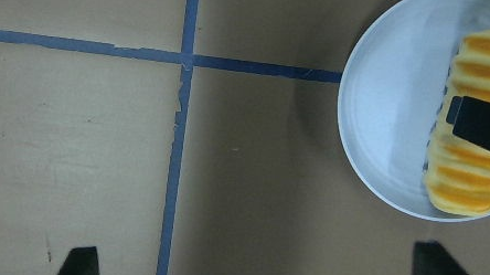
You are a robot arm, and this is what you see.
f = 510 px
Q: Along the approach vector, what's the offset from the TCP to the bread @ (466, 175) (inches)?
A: Roughly 9.7 in.
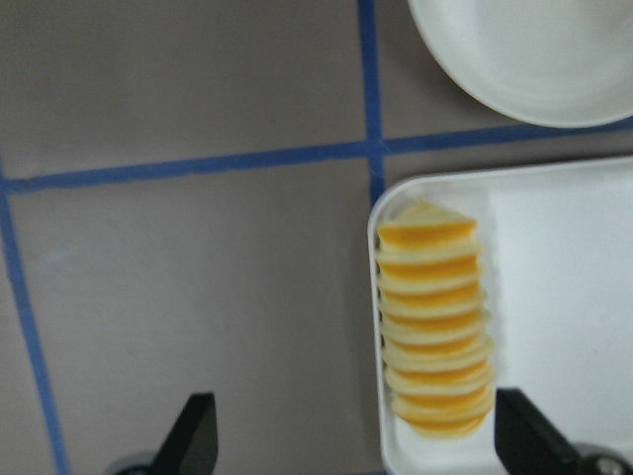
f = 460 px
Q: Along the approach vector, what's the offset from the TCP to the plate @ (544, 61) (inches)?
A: Roughly 5.2 in.
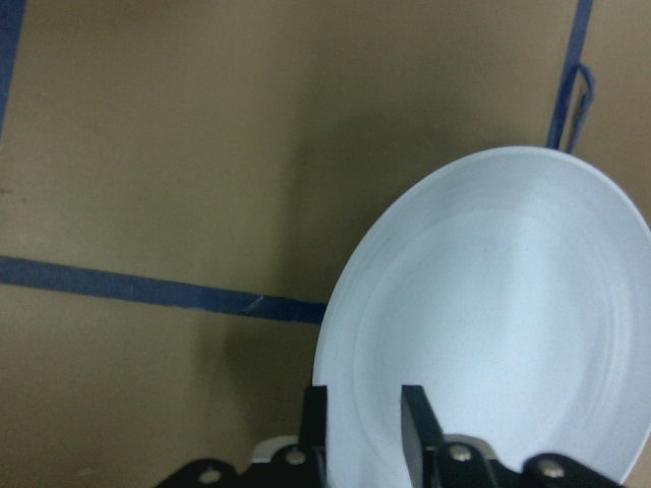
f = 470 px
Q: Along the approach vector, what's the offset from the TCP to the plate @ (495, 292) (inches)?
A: Roughly 3.0 in.
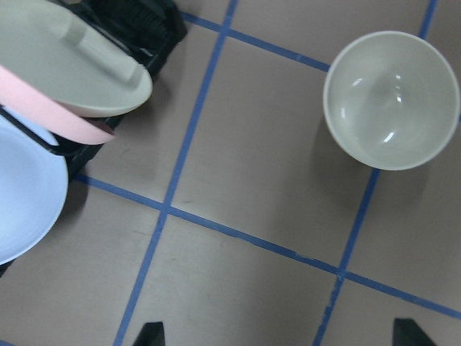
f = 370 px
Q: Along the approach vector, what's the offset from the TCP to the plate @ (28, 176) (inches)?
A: Roughly 11.7 in.
